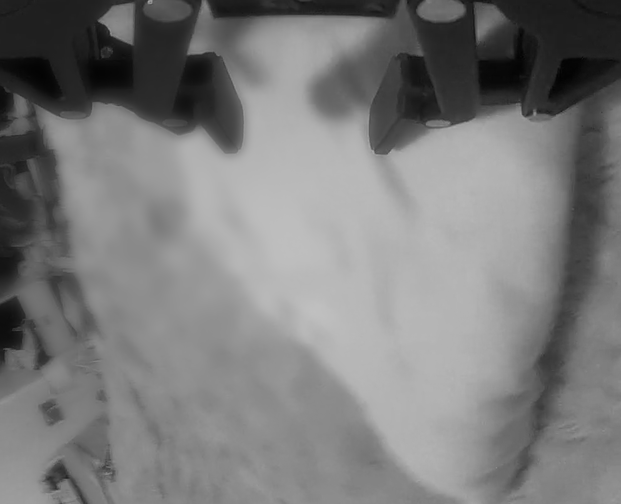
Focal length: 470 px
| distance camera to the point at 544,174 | 12.4 cm |
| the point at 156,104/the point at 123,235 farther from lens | the point at 123,235 |
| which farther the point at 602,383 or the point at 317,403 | the point at 317,403 |
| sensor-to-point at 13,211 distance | 179.4 cm |
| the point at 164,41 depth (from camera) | 7.1 cm |
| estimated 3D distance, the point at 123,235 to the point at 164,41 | 55.8 cm |
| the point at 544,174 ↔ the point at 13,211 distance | 217.8 cm |
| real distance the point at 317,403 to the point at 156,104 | 31.5 cm |
